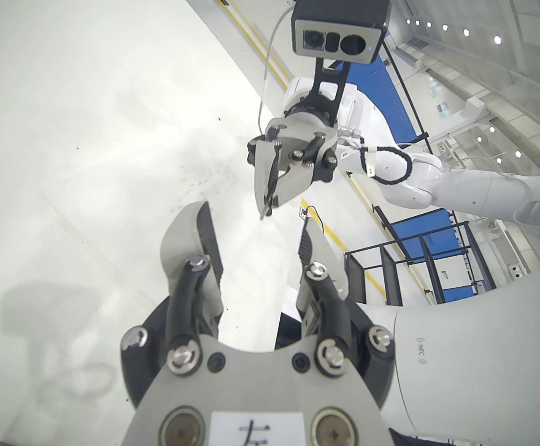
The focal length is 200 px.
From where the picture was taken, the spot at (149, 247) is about 8.9 in away.
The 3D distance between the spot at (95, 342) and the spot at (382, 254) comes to 95.4 in.
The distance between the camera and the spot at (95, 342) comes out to 6.6 in.
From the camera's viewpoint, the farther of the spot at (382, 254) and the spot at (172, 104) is the spot at (382, 254).
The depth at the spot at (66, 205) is 7.1 in.
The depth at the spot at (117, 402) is 6.5 in.
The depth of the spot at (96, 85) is 9.2 in.
